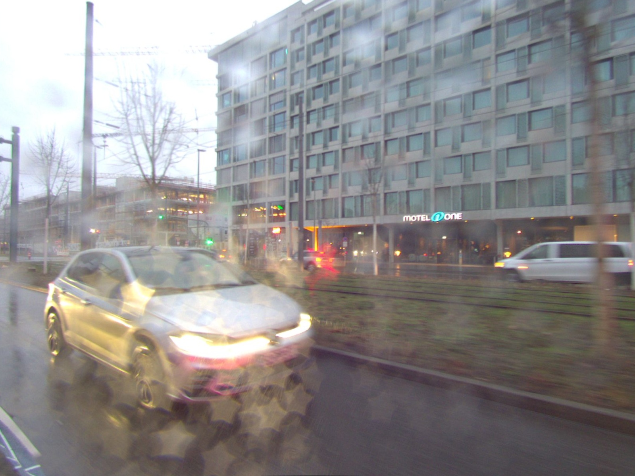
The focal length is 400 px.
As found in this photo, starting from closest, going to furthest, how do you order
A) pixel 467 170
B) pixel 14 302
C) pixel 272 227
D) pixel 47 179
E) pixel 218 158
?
1. pixel 14 302
2. pixel 47 179
3. pixel 467 170
4. pixel 272 227
5. pixel 218 158

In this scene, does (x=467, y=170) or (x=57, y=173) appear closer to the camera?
(x=57, y=173)

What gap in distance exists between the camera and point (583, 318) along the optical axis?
23.0 ft

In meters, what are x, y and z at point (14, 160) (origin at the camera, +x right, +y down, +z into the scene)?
(-15.86, -3.97, 20.60)

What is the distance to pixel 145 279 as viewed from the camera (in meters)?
6.32

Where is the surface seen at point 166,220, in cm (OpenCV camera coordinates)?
(-1248, -139, 3270)

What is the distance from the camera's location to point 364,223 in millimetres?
44358

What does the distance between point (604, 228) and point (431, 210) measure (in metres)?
13.9

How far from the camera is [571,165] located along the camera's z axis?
31688 mm

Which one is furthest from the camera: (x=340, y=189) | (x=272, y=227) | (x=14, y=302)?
(x=272, y=227)

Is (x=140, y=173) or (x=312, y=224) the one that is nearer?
(x=140, y=173)

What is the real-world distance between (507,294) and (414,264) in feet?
106

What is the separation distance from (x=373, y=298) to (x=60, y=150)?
16.3m

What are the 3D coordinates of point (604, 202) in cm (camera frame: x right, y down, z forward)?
(2182, -263, 3030)

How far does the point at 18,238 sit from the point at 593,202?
3861 centimetres

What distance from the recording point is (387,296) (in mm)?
10583

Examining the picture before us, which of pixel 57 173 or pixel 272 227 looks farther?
pixel 272 227

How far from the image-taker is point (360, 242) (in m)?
47.5

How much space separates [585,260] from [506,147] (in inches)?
873

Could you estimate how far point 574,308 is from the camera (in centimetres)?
832

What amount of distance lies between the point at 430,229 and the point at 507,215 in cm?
849

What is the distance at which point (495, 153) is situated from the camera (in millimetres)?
35478

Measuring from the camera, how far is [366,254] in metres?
57.6
